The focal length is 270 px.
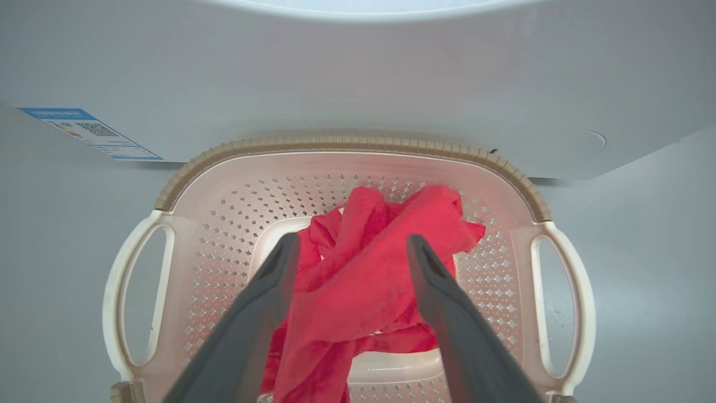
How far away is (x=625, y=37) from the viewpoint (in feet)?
0.410

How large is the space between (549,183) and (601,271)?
13.7cm

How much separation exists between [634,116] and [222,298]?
35.9 centimetres

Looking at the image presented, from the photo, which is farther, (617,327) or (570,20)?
(617,327)

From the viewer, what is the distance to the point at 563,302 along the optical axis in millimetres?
333

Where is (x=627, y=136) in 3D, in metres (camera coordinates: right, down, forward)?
(0.224, -0.065, 0.216)

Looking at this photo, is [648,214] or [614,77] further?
[648,214]

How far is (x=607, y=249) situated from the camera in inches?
14.10

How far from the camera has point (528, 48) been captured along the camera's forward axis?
0.143m

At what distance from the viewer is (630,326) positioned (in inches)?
13.82

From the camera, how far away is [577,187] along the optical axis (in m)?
0.360

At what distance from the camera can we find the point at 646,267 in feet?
1.208

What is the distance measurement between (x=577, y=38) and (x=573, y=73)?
31 millimetres

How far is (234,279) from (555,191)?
0.397m

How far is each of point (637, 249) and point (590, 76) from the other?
36.0cm

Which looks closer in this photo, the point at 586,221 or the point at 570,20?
the point at 570,20

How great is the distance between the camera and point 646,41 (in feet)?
0.412

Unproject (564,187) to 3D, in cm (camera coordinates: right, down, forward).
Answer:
(27.4, -3.7, 35.5)

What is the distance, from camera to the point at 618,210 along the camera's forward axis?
37.1cm

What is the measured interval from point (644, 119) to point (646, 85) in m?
0.050

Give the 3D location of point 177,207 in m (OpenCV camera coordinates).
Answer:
(-0.130, -0.006, 0.194)
